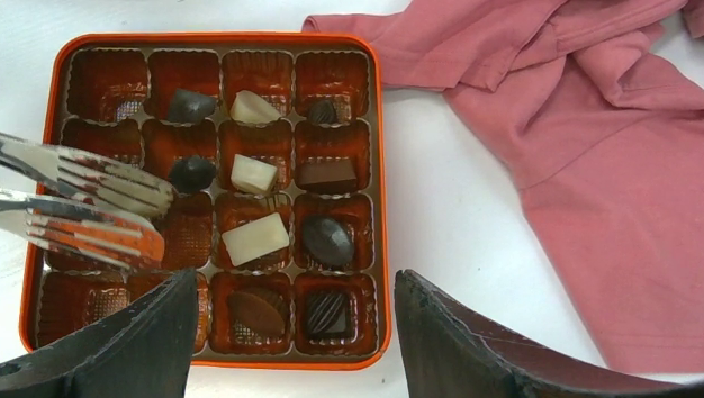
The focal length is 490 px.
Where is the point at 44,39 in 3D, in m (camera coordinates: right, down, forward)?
(-0.214, -0.111, 0.322)

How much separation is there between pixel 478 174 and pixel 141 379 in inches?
10.80

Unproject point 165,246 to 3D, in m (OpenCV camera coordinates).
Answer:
(-0.112, 0.029, 0.280)

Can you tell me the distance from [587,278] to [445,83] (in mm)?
148

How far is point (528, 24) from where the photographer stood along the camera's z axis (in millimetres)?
321

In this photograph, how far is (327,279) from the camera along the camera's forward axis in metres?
0.27

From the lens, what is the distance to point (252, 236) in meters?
0.28

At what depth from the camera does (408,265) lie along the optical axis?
12.09 inches

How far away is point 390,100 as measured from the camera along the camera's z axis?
1.109ft

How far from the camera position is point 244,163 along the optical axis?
0.931 ft

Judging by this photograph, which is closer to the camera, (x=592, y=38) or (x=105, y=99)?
(x=105, y=99)

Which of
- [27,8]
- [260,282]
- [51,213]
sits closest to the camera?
[51,213]

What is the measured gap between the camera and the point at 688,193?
1.107ft

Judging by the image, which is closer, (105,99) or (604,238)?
(105,99)

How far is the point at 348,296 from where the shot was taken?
280 mm

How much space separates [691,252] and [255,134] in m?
0.28

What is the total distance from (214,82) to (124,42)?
0.06m

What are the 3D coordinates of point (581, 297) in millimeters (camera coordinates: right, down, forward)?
(138, 60, 306)

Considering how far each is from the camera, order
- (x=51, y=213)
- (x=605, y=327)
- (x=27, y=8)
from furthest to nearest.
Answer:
1. (x=27, y=8)
2. (x=605, y=327)
3. (x=51, y=213)

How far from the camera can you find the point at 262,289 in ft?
0.89

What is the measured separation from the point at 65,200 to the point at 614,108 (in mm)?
334

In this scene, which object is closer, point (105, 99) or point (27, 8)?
point (105, 99)

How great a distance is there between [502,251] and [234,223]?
168mm
